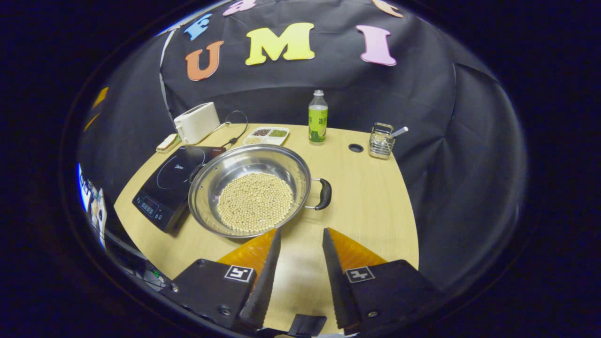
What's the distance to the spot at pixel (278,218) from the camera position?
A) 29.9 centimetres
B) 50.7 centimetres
A)
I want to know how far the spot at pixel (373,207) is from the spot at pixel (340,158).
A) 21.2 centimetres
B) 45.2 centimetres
A)
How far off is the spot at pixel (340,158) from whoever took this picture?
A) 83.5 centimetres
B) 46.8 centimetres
B)
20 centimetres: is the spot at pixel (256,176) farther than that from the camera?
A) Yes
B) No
A)
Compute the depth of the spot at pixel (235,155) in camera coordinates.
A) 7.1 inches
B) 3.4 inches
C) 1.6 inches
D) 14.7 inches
D)
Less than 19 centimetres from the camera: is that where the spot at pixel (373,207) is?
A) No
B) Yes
A)
